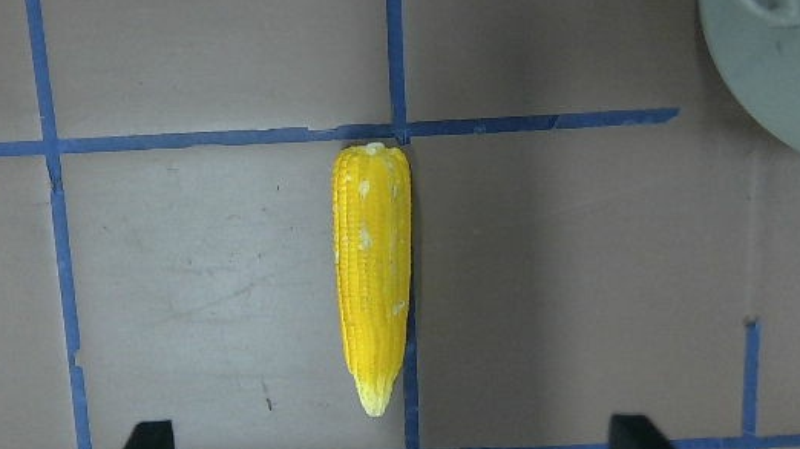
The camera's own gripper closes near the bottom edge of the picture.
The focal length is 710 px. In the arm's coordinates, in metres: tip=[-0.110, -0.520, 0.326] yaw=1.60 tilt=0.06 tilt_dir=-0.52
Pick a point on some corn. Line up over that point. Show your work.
Corn: pixel (373, 184)
Where the gripper would land: (364, 204)
Offset right in the picture ≈ 0.005 m
Offset up in the picture ≈ 0.012 m
Picture right, in the arm's axes = (cos(yaw), sin(yaw)) = (cos(1.60), sin(1.60)) = (-0.029, 1.000)
Picture up, in the arm's axes = (-sin(yaw), cos(yaw)) = (-1.000, -0.029)
Move = offset right × picture right + offset up × picture up = 0.005 × (-0.029, 1.000) + 0.012 × (-1.000, -0.029) = (-0.012, 0.005) m
New position = tip + move = (-0.110, -0.520) + (-0.012, 0.005) = (-0.122, -0.515) m
Distance to move = √((-0.012)² + 0.005²) = 0.013 m
Already lined up (within 0.02 m)? 0.013 < 0.02, so yes
